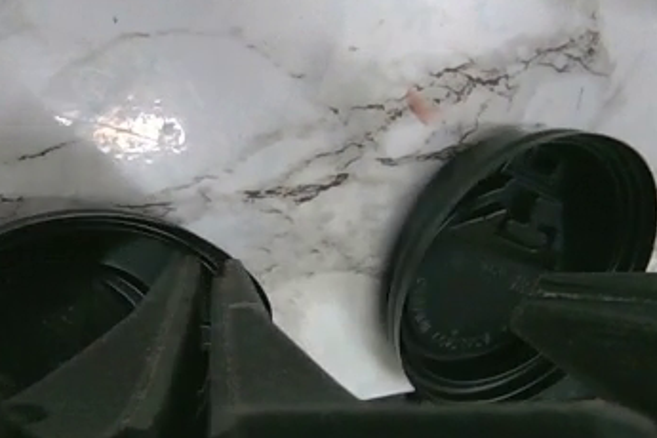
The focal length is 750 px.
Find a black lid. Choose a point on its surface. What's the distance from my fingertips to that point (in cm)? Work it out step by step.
Where the fingertips would meet: at (207, 275), depth ≈ 14.9 cm
Black lid: at (528, 204), depth ≈ 22.4 cm
Ahead = object depth − fingertip depth = 22.4 − 14.9 = 7.5 cm
Right of the fingertips ≈ 9.3 cm
Down from the fingertips ≈ -1.1 cm
Straight-line distance = √(ahead² + right² + down²) = √(7.5² + 9.3² + (-1.1)²) = 12.0 cm
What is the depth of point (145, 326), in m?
0.105
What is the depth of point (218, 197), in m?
0.178
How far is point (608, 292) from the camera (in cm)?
15.6
